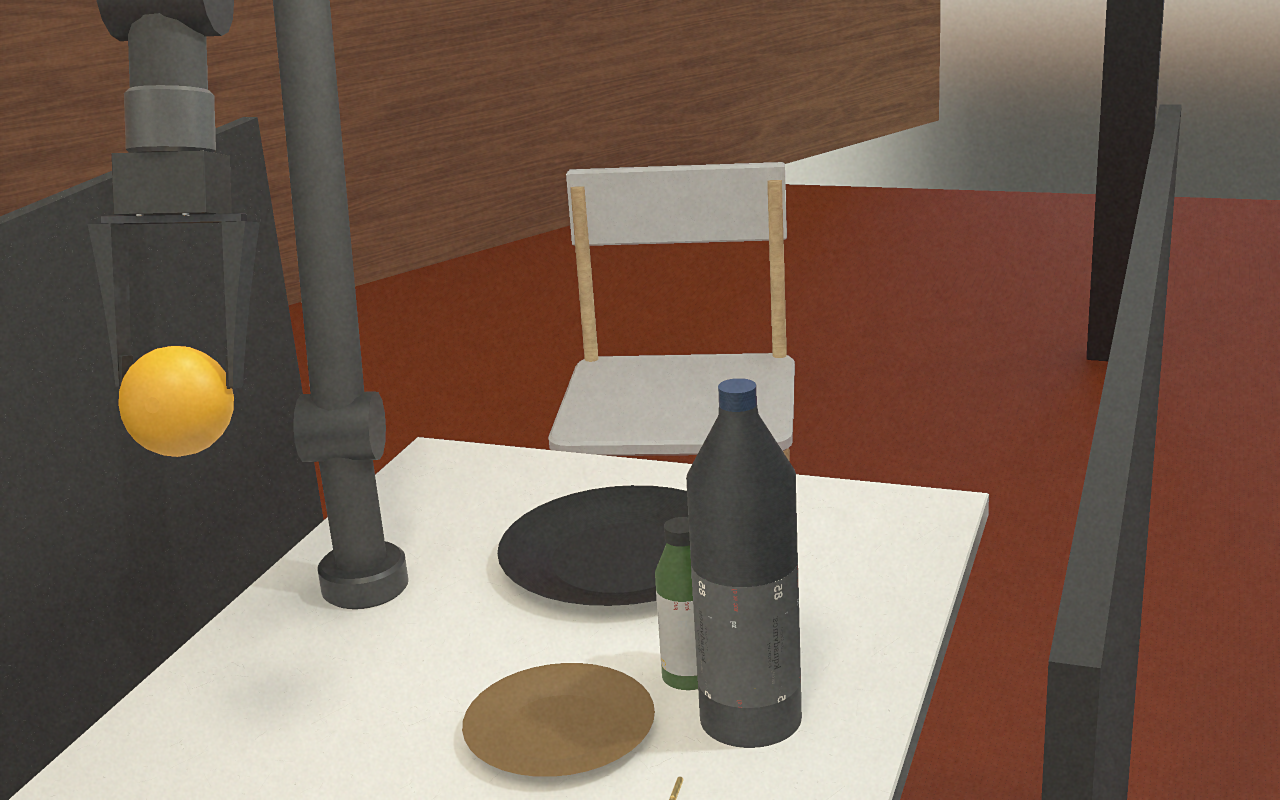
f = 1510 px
Q1. How far is the bottle near (745,577) from me, looking through this camera?
(1) 7.4 feet
(2) 3.9 feet
A1. (2)

Q2. Does the camera see the spot at (637,695) at a greater distance than the spot at (443,359)?
(1) Yes
(2) No
A2. (2)

Q3. Please report the distance between the lens and the plate near (558,719).
(1) 4.3 feet
(2) 19.9 feet
(3) 7.2 feet
(4) 11.9 feet
A3. (1)

Q4. How far from the camera would you say the spot at (670,511) is?
(1) 5.4 feet
(2) 2.5 feet
A4. (1)

Q5. the depth at the spot at (42,2)?
(1) 29.6 feet
(2) 13.8 feet
(3) 6.4 feet
(4) 3.0 feet
A5. (2)

Q6. I want to know how far the spot at (398,497) is from the camera.
(1) 8.9 feet
(2) 3.7 feet
(3) 5.7 feet
A6. (3)

